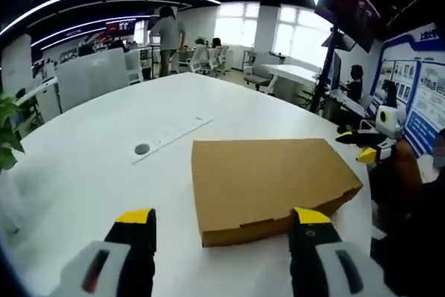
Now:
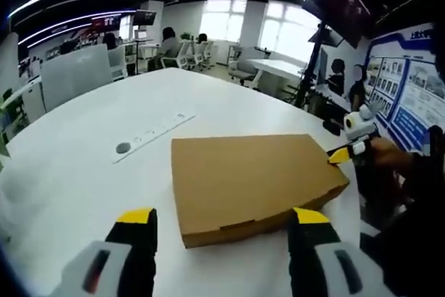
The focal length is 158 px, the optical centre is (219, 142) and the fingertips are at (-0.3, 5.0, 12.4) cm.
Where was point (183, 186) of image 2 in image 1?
[203, 186]
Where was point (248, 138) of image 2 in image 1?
[267, 142]
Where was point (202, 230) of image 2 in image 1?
[221, 228]
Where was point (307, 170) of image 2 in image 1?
[322, 173]
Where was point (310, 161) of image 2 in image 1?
[325, 165]
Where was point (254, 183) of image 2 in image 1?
[273, 184]
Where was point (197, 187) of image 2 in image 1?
[218, 187]
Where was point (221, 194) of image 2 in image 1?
[241, 194]
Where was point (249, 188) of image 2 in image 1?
[268, 189]
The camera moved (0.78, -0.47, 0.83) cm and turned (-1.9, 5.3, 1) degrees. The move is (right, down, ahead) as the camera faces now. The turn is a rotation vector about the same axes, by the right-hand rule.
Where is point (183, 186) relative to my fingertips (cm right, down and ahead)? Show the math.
In image 1: (203, 186)
Lens distortion: small
With the camera's turn undone = (203, 186) rotated by (1.9, -5.3, -1) degrees = (189, 181)
Disparity in x = 189 - 183 = 6 px, too small to triangulate
Depth by eye ~ 18.3 cm
Right of the camera ~ -4.3 cm
Down from the camera ~ 5.3 cm
Offset = (right, down, depth) - fingertips = (-4.3, 5.3, 18.3) - (-0.3, 5.0, 12.4) = (-4.0, 0.3, 5.9) cm
If I closed now, would that point be between the fingertips? no
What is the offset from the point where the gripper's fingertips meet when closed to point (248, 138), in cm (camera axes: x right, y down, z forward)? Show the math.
In image 1: (267, 142)
Lens distortion: small
With the camera's turn undone = (267, 142) rotated by (1.9, -5.3, -1) degrees = (251, 136)
Disparity in x = 251 - 248 = 3 px, too small to triangulate
Depth by eye ~ 27.8 cm
Right of the camera ~ 5.3 cm
Down from the camera ~ -0.7 cm
Offset = (right, down, depth) - fingertips = (5.3, -0.7, 27.8) - (-0.3, 5.0, 12.4) = (5.6, -5.7, 15.4) cm
If I closed now, would that point be between the fingertips? no
